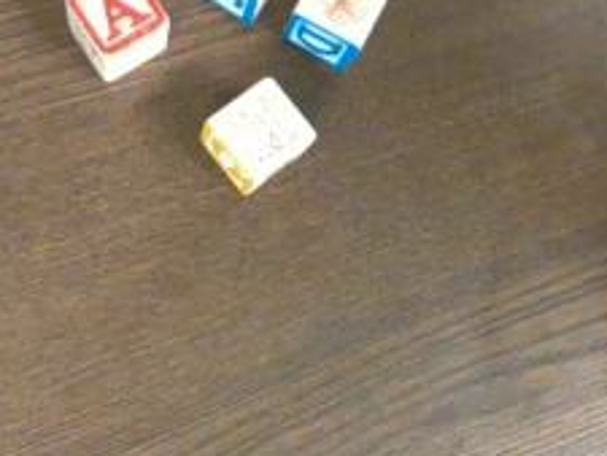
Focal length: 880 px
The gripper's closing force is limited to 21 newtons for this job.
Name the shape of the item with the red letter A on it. A cube
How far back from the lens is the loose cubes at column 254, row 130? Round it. 33 cm
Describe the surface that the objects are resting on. A dark brown wood-grain surface
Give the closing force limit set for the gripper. 21 newtons
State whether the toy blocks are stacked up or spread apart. The blocks are spread apart rather than stacked.
